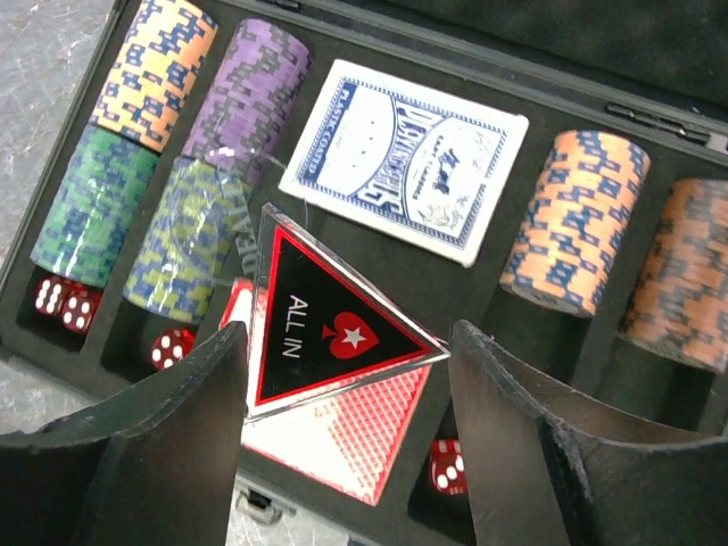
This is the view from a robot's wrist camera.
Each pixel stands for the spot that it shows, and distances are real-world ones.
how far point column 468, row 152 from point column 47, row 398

291 millimetres

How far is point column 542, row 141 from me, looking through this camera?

210 millimetres

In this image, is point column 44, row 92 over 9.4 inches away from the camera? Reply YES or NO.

YES

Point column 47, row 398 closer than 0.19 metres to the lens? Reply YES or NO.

NO

